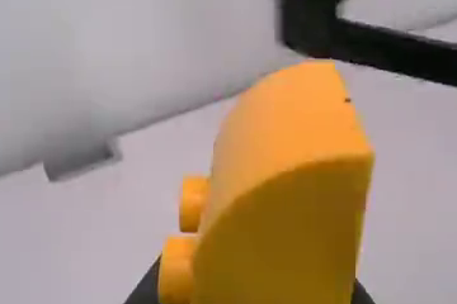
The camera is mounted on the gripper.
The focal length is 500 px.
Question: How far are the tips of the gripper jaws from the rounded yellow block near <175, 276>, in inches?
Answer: 1.3

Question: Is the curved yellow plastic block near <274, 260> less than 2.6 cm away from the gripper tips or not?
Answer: no

